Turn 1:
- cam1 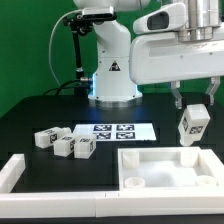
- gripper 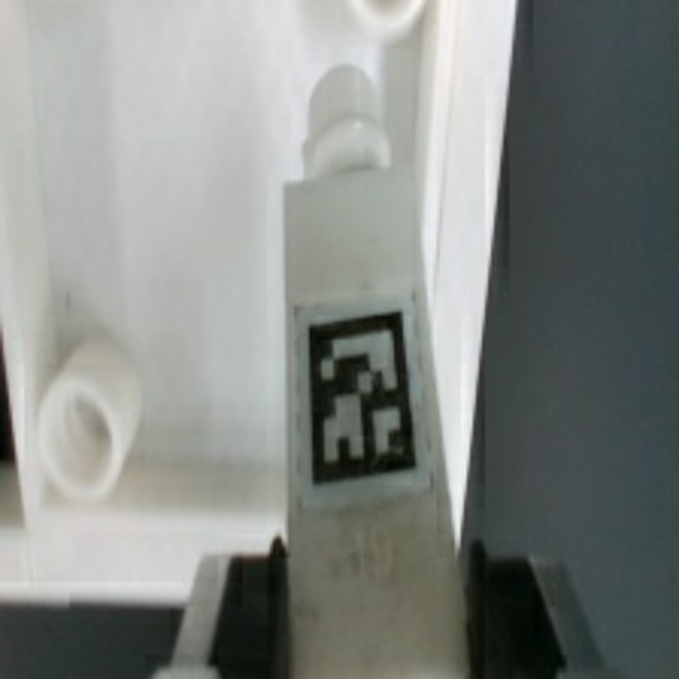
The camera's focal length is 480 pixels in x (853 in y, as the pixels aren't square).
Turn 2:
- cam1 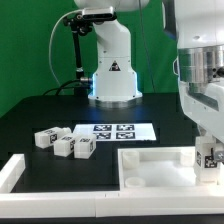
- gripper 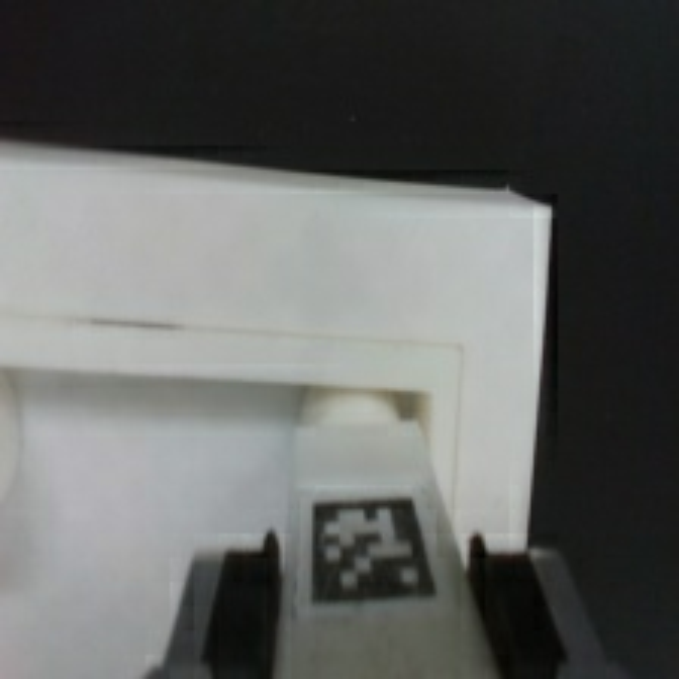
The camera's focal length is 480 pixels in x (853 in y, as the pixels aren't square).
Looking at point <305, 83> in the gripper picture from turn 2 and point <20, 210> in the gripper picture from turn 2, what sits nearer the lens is point <20, 210> in the gripper picture from turn 2.
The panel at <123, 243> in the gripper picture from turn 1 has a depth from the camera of 20.5 centimetres.
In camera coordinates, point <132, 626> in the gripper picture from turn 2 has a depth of 15.6 centimetres.
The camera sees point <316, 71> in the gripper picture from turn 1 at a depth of 19.7 centimetres.
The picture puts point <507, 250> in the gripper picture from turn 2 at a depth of 11.7 centimetres.
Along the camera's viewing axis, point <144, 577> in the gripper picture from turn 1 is 21.1 centimetres out.
